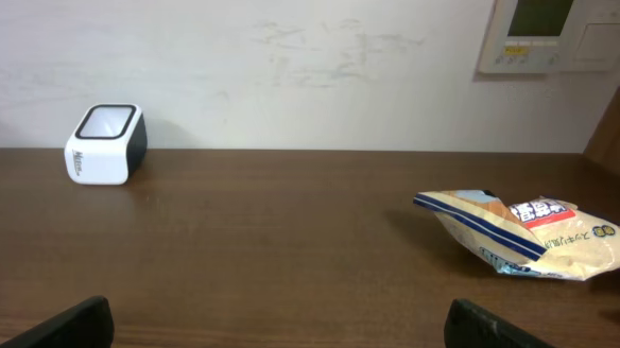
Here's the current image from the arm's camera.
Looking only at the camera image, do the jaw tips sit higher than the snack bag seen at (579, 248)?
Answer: no
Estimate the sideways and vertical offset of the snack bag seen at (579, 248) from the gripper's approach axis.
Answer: 292 mm right and 118 mm down
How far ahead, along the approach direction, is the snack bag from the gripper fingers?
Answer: about 208 mm
